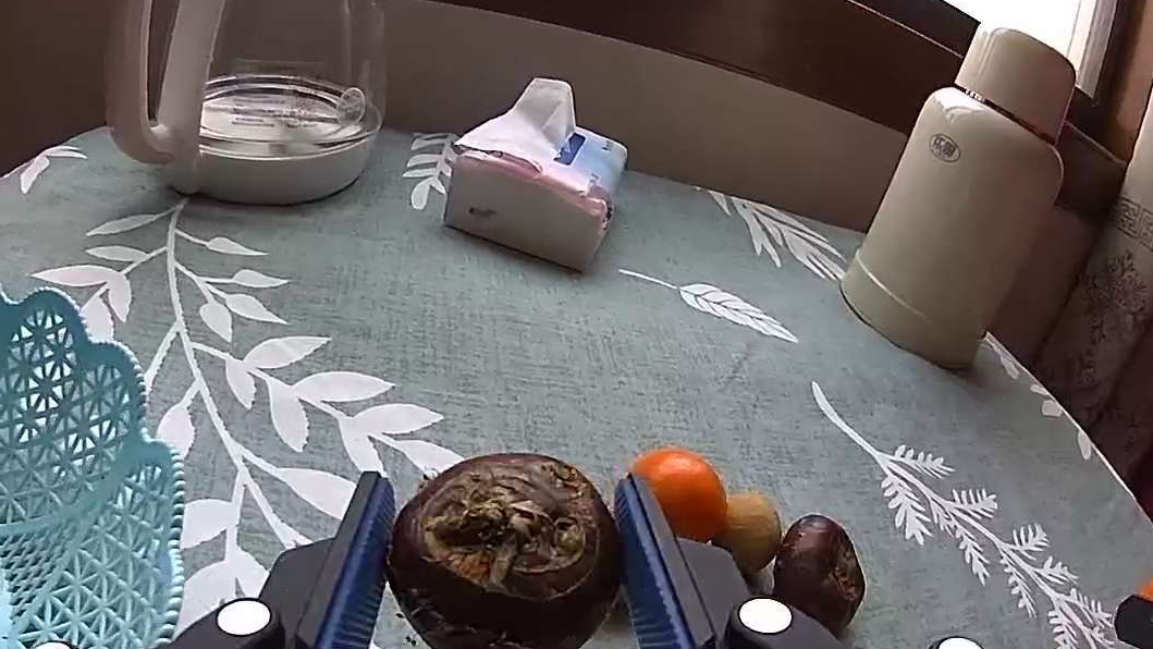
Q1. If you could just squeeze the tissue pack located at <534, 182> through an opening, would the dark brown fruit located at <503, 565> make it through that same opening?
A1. Yes

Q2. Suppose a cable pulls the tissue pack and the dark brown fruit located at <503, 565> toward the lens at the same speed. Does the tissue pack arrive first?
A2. No

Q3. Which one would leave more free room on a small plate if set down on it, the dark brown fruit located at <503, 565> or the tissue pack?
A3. The dark brown fruit

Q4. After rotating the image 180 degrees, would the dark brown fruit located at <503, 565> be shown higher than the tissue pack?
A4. Yes

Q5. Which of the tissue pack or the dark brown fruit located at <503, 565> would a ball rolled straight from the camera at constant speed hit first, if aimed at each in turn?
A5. The dark brown fruit

